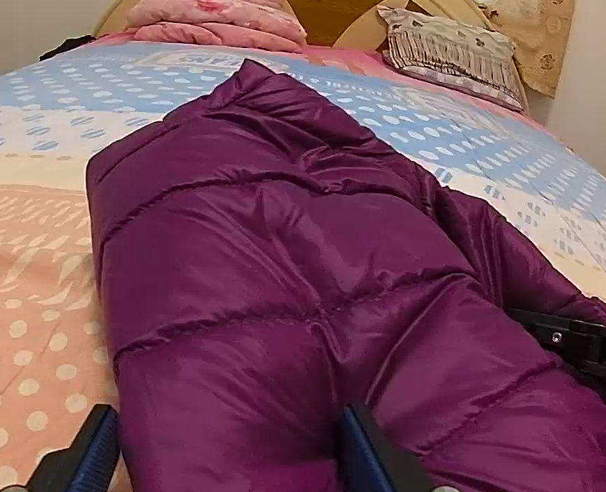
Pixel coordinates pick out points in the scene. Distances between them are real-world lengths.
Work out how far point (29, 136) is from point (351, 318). 44.3 cm.
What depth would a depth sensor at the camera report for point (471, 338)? 12.2 cm.
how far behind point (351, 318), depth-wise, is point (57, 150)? 25.2 cm.
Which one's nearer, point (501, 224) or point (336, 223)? Point (336, 223).
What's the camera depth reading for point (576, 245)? 44.5 cm.
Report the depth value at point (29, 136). 39.8 cm.
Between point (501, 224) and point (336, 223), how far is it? 11.0 cm.
